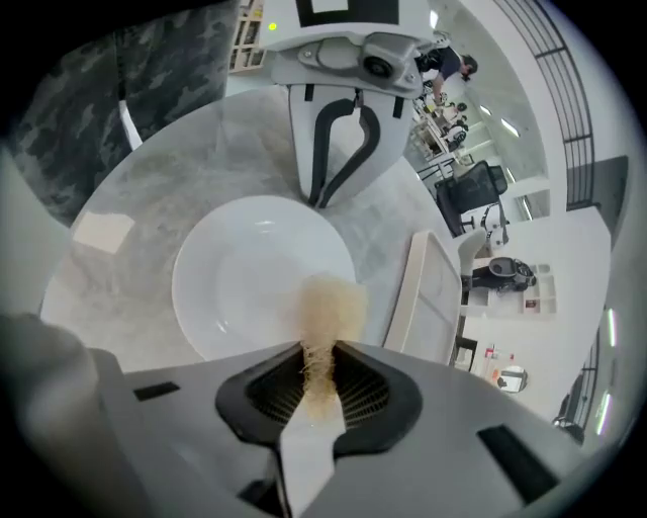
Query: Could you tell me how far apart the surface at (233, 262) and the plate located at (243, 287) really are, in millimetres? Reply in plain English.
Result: Around 21 mm, point to point.
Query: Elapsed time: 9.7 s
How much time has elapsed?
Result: The elapsed time is 9.7 s.
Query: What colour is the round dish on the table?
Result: The round dish is white.
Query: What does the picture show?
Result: A robot gripper holds a tan, bristly object over a round table, with another gripper opposite and a busy room in the background.
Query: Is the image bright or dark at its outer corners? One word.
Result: Dark
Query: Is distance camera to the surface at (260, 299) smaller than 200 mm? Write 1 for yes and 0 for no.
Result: 1
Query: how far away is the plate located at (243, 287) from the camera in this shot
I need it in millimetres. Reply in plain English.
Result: The camera is 109 mm from the plate located at (243, 287).
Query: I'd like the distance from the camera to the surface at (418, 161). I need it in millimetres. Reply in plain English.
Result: Approximately 2270 mm.
